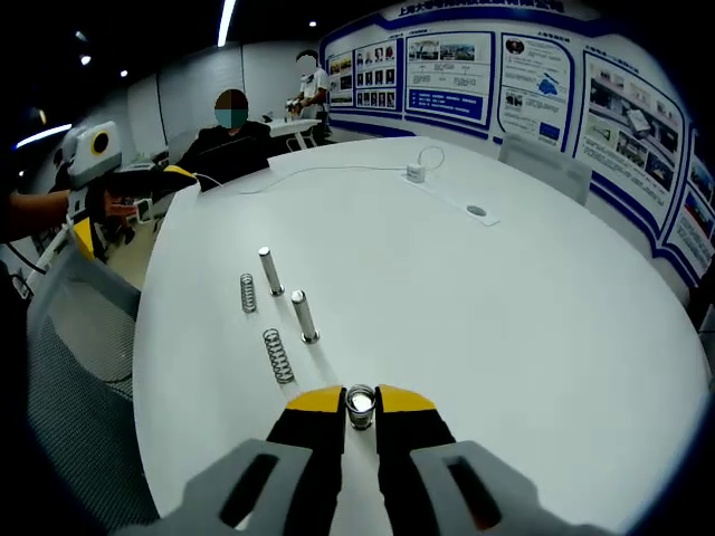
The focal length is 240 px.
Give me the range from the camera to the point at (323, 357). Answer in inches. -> Close to 7.8 in.
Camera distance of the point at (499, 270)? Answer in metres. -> That's 0.280 m.
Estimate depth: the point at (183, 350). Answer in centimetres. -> The point at (183, 350) sits about 19.2 cm away.
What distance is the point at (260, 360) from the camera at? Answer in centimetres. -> It's about 19.3 cm away.
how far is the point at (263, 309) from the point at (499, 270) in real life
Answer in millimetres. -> The distance is about 300 mm.
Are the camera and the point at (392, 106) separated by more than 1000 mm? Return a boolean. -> true
